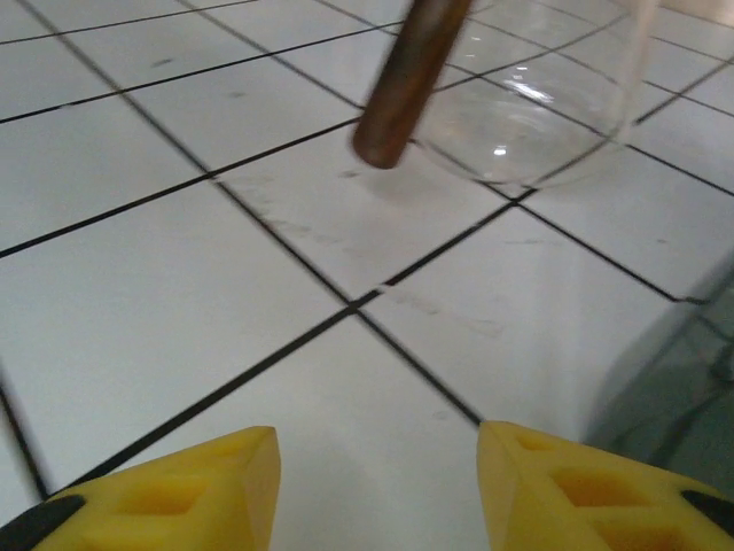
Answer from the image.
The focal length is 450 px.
[request] Find the distance between the surface at [604, 83] and the camera. Answer in centimetres. Roughly is fine.
[reply] 31
[request] Find the distance between the surface at [509, 511] and the camera. Answer in centimetres. Roughly is fine.
[reply] 7
[request] Find the distance between the surface at [351, 138] and the camera. Answer in centimetres. Roughly is fine.
[reply] 17
